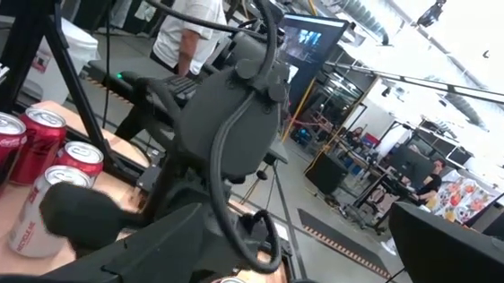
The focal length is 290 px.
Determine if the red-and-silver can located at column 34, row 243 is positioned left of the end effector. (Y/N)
Y
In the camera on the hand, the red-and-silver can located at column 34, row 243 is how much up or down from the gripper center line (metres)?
down 0.180 m
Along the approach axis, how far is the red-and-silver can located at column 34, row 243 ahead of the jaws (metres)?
around 0.226 m
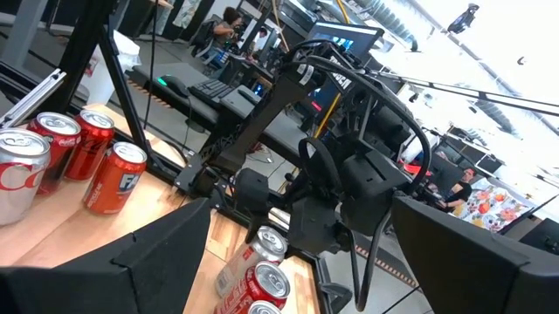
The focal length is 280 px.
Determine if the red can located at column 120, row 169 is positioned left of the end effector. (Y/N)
Y
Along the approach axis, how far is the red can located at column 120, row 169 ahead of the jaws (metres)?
around 0.318 m
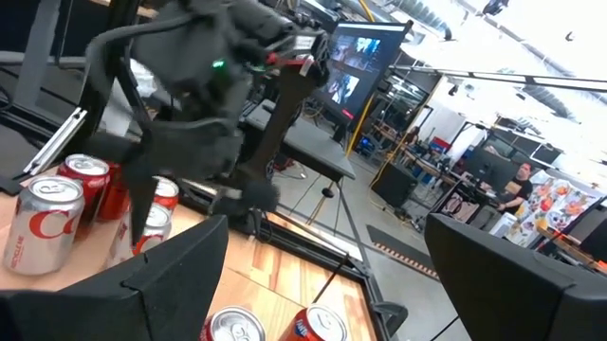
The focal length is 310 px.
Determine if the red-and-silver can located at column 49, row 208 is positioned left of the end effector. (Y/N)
Y
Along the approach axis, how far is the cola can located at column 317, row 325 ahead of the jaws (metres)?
around 0.163 m
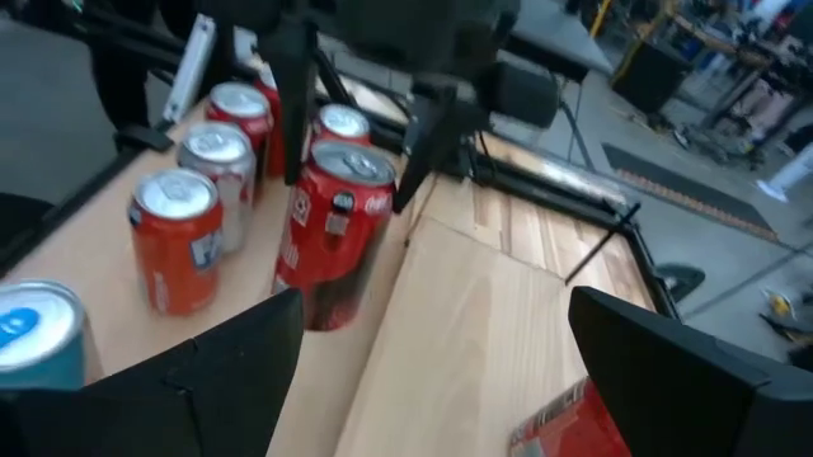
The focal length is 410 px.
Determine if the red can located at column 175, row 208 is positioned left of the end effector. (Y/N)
Y
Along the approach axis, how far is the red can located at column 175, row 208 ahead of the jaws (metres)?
around 0.186 m
